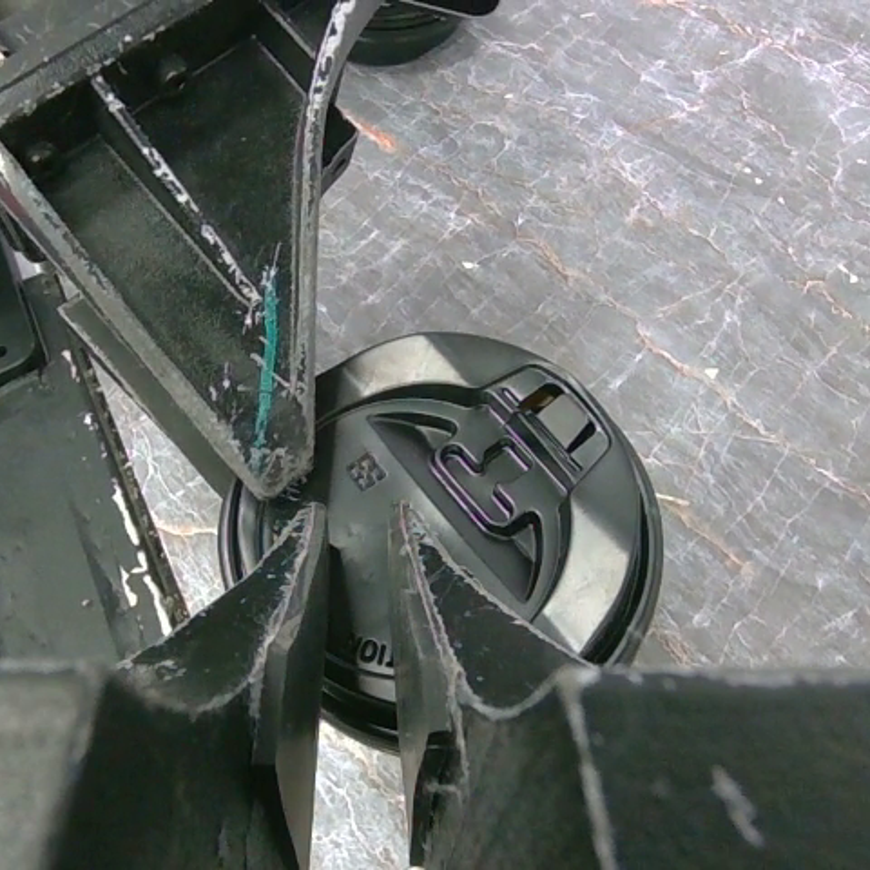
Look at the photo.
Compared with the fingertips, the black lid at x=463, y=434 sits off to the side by two centimetres right.
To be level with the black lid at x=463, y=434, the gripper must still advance two centimetres.
